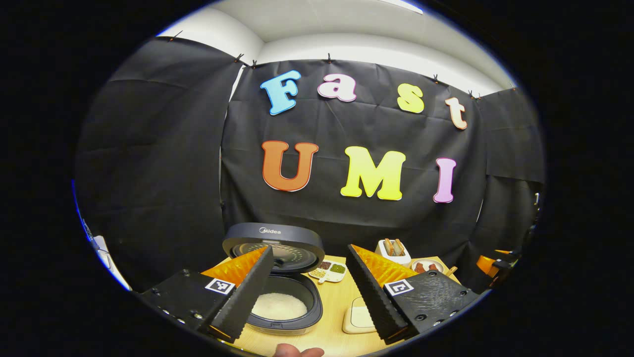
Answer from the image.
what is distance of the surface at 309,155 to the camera 31.7 in.
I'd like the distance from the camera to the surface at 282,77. 30.7 in.
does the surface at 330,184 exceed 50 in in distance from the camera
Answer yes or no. No.
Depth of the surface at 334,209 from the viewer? 31.1 in.
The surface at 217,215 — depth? 31.4 in.
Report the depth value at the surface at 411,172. 28.5 in.
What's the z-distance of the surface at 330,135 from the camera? 31.1 in.
